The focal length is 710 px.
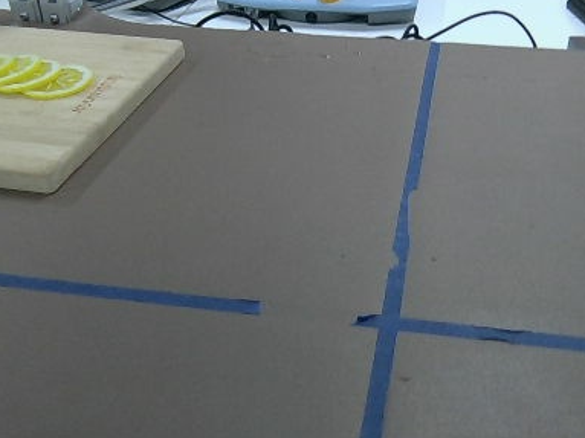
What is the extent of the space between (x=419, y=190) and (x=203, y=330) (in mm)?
184

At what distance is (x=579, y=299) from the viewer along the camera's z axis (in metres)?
0.385

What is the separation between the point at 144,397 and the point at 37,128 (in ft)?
0.875

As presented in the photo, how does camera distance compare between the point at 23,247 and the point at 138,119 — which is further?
the point at 138,119

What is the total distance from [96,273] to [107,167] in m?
0.120

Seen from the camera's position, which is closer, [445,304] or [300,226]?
[445,304]

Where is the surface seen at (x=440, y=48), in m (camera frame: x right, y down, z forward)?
(0.145, -0.168, 0.677)

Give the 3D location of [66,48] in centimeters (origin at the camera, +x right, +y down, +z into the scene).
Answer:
(-20.4, -15.6, 65.7)

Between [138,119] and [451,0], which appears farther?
[451,0]

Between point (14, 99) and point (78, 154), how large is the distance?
102 millimetres

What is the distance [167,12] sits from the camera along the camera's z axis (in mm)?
1063

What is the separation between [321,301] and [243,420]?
8.7 cm

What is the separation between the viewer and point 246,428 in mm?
329

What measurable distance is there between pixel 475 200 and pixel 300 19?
0.622 metres

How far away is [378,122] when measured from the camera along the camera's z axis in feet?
1.837

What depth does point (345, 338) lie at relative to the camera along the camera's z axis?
0.371m

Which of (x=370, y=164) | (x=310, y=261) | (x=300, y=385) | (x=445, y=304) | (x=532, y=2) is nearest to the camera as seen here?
(x=300, y=385)

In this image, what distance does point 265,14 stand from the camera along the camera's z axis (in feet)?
3.371

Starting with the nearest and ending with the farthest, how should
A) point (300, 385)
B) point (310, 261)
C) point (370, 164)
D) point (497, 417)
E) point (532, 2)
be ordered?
point (497, 417)
point (300, 385)
point (310, 261)
point (370, 164)
point (532, 2)

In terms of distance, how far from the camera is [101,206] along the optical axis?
1.571ft

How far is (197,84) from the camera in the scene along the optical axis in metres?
0.627

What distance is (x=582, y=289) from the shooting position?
1.286ft

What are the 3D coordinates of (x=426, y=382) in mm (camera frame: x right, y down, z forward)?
(66, 80, 344)
